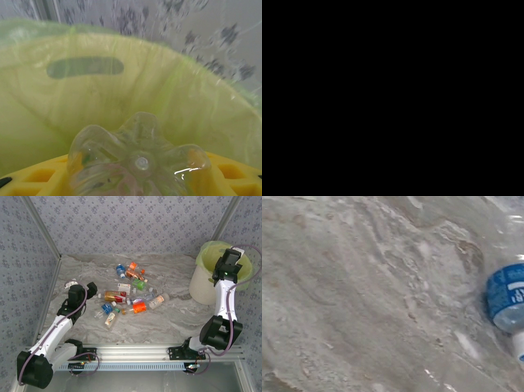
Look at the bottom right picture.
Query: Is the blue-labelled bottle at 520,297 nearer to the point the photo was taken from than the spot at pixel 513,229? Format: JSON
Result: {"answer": true}
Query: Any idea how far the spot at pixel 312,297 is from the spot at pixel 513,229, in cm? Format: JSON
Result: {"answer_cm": 26.5}
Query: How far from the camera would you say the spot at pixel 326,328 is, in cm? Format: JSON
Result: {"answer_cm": 29.7}
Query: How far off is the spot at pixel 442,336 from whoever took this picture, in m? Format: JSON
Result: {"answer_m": 0.360}
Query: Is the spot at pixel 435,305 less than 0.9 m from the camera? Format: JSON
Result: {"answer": true}
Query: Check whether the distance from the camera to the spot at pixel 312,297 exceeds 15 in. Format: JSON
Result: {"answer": false}
